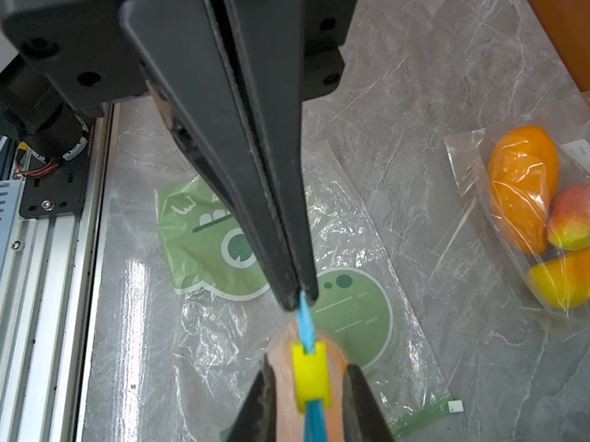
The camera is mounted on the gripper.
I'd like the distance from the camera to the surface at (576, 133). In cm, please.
50 cm

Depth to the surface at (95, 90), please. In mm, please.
116 mm

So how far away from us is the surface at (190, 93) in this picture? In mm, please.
86 mm

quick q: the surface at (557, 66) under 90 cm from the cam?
yes

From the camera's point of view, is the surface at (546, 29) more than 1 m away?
no

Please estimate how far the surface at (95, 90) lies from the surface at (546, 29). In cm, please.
77 cm

